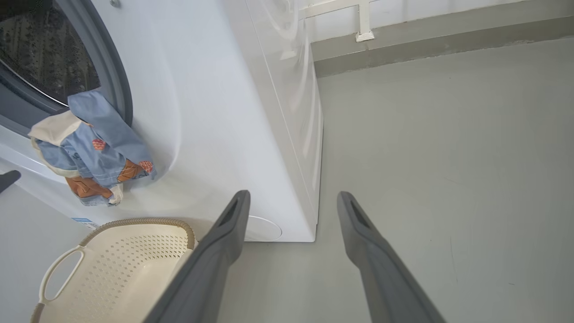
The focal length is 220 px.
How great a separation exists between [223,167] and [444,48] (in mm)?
861

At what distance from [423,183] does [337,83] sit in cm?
50.4

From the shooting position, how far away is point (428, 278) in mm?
344

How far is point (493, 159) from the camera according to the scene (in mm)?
443

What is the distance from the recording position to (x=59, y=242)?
0.579m

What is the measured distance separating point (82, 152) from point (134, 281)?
14.86 inches

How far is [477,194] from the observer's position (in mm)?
409

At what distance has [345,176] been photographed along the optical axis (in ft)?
1.714

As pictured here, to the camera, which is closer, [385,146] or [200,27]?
[200,27]

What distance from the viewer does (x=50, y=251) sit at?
56.7 centimetres

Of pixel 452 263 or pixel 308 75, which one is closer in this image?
pixel 452 263

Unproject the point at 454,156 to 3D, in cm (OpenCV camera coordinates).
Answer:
(36.9, -0.7, 47.5)

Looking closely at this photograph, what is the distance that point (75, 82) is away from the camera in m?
0.449

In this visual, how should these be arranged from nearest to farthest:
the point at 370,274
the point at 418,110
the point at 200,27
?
the point at 370,274, the point at 200,27, the point at 418,110

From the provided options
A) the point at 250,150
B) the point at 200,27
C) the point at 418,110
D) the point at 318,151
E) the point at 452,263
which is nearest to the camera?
the point at 200,27

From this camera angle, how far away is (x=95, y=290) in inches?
16.79

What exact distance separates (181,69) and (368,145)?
488 mm

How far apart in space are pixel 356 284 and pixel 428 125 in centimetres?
43.0

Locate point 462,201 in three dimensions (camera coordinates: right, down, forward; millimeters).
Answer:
(334, 79, 408)

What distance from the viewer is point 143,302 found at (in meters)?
0.455

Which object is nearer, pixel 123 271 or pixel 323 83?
pixel 123 271

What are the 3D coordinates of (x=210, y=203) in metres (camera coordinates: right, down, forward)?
(-0.124, 0.071, 0.355)

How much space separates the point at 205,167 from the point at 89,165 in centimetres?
15.1
